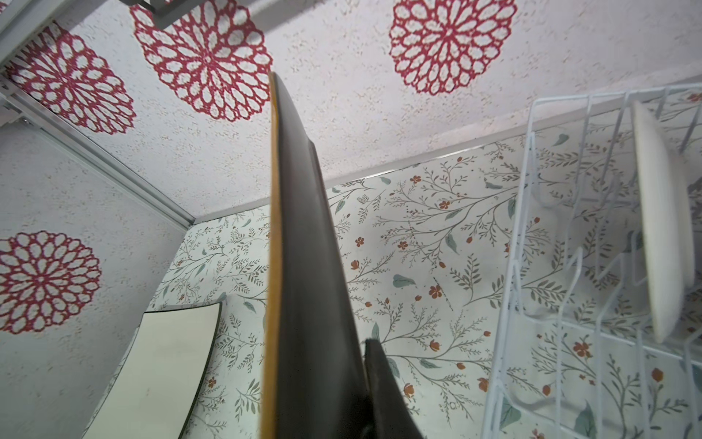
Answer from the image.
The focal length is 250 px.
### What is the true 3D distance from the surface at (x=416, y=217) to the surface at (x=328, y=175)? (Unit: cm) Round it. Reply in plain English.
approx 25 cm

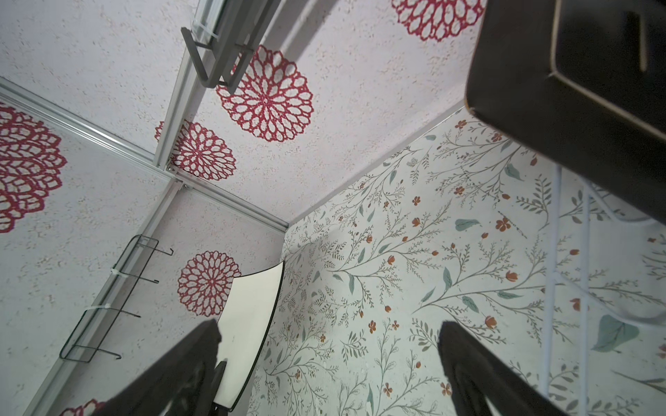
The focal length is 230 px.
### What is the true 3D distance from the surface at (x=451, y=249) to the surface at (x=557, y=90)? (Unit: cm) Round it. Reply in plain English.
approx 24 cm

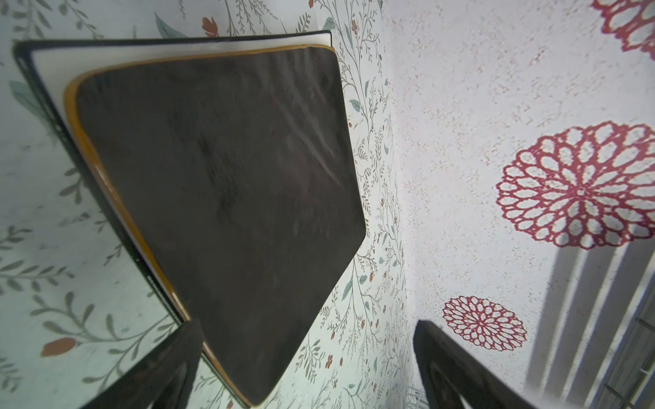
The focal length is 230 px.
### What is the true 3D distance from the surface at (x=415, y=182) to the surface at (x=161, y=30)? (Unit: cm) Round it. Reply in plain English.
approx 50 cm

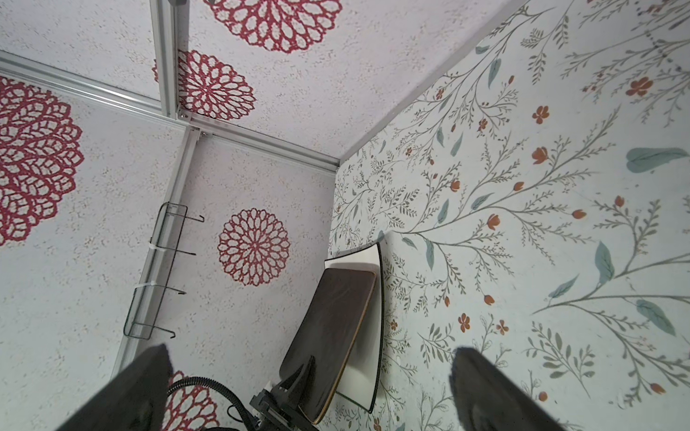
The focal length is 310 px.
### What is the true 3D distance from the surface at (x=683, y=134) to the surface at (x=447, y=389)? (Unit: cm) Round it. Reply in plain English.
approx 29 cm

